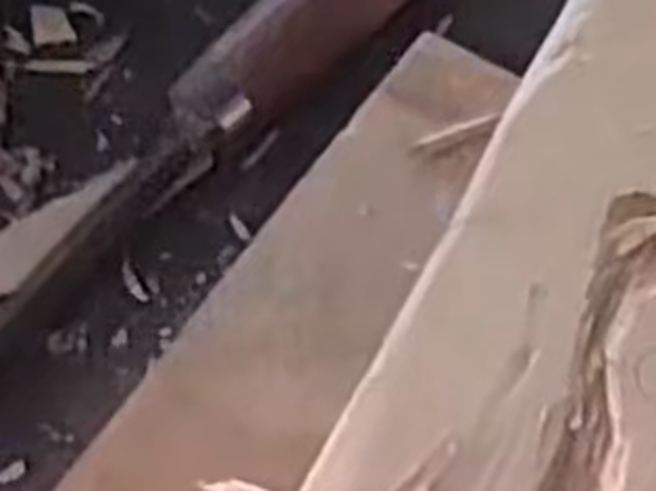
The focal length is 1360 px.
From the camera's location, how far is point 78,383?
0.362m

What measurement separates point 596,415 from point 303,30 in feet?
0.480

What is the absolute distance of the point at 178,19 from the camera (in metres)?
0.416

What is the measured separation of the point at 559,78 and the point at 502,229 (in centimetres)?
4.7

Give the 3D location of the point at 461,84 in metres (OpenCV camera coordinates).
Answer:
(0.037, -0.045, 0.375)

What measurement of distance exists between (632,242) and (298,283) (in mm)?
84

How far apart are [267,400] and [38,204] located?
0.322 feet

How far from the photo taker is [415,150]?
0.363 metres

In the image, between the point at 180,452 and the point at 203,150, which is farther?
the point at 203,150

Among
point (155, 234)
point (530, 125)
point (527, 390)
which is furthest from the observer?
point (155, 234)

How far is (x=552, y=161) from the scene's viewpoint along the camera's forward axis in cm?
33.0

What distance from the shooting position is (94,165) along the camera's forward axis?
39.3 centimetres

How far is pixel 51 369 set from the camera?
362 millimetres

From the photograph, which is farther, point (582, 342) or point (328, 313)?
point (328, 313)

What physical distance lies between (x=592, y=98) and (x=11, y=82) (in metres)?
0.175

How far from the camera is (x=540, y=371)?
306 millimetres

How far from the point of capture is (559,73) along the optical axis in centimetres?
34.2

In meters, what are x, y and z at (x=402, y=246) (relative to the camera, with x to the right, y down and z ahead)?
(0.019, 0.000, 0.349)

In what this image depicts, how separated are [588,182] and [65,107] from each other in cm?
16.1

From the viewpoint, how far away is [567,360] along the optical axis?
307 mm

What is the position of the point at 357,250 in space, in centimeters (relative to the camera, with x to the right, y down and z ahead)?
(0.8, 0.1, 34.9)

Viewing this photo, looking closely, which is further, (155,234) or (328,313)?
(155,234)

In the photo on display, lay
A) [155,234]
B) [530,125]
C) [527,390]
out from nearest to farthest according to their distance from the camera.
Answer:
1. [527,390]
2. [530,125]
3. [155,234]
